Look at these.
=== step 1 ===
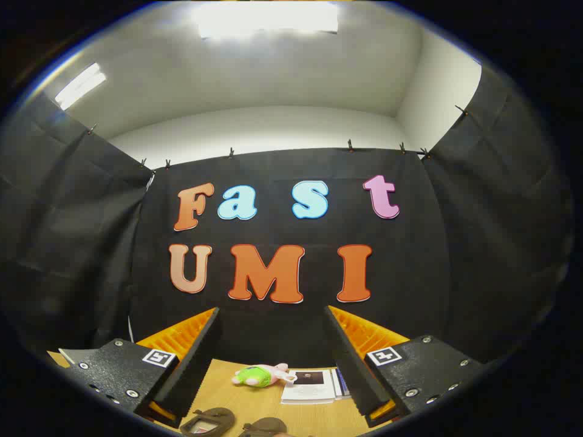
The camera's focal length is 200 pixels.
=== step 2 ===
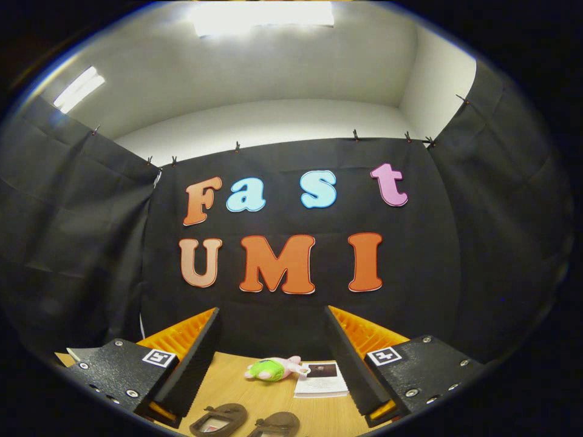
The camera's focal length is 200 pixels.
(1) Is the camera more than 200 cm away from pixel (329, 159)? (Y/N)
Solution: N
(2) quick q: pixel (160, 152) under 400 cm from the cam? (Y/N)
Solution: Y
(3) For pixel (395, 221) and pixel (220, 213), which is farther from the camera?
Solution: pixel (220, 213)
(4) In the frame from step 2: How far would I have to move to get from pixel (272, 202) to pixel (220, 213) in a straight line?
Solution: 31.8 cm
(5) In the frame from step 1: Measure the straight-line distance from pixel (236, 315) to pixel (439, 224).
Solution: 118.8 cm
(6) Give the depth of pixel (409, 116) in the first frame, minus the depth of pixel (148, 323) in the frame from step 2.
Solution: 82.1 cm
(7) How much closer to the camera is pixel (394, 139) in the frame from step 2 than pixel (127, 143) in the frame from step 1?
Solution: 90.8 cm
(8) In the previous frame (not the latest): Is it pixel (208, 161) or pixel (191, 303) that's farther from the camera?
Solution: pixel (208, 161)
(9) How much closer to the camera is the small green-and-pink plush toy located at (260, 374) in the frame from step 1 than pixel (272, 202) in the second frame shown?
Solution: 63.0 cm
